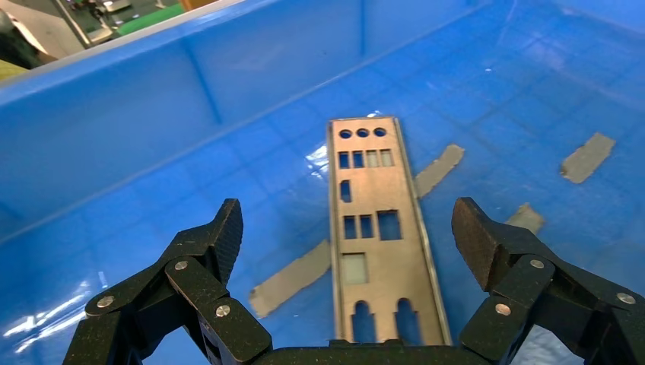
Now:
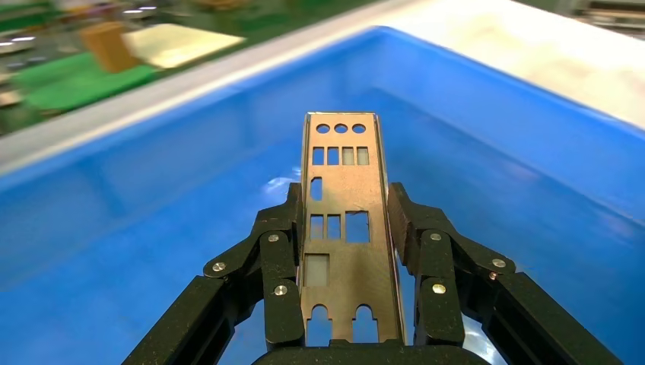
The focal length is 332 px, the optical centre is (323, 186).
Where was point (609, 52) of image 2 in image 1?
out of view
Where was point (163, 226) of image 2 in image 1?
[266, 144]
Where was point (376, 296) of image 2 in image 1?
moved
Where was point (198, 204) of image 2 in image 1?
[303, 122]
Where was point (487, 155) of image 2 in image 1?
out of view
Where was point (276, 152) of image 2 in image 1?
[392, 68]
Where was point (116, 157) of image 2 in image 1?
[219, 54]
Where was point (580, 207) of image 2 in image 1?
out of view
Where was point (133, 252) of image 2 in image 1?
[234, 170]
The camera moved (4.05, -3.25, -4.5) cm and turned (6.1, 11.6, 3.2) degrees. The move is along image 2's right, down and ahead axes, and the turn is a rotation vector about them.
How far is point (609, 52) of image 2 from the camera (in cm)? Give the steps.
Match in image 1: out of view, so can't triangulate
Estimated depth ≈ 49.8 cm
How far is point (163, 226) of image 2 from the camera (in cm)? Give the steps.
Match in image 1: (266, 144)
Lens distortion: small
Corrected for the turn = (266, 144) rotated by (-6.1, -11.6, -3.2) degrees = (193, 184)
Parallax in y = 184 - 226 = -42 px
Pixels from centre = 184 - 186 = -2 px
Depth = (focal length * move down - pixels from centre * move ahead) / parallax = (332 * (-3.25) - (-2) * (-4.5)) / (-42) = (-1079 - 9) / (-42) = -1088 / (-42) = 25.9 cm
